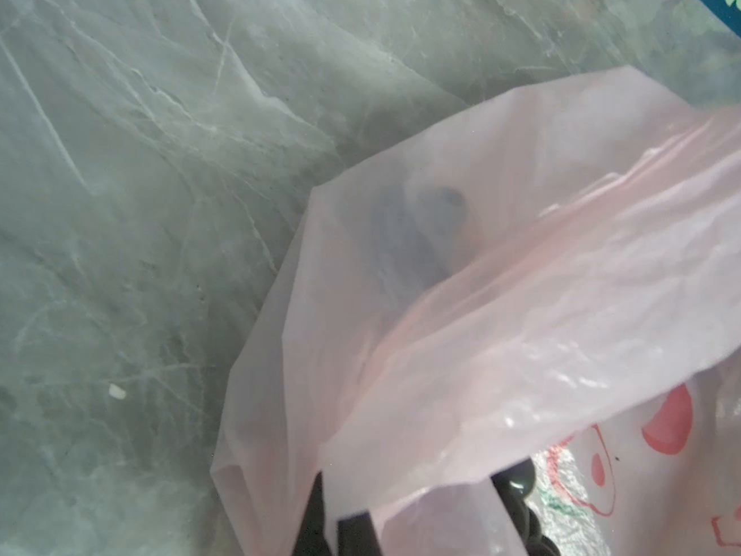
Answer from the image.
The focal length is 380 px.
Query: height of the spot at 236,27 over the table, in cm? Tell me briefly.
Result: It's 0.0 cm up.
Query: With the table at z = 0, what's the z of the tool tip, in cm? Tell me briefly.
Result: I'd estimate 5.9 cm.
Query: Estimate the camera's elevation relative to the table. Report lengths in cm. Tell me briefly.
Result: The camera is at 15.3 cm.
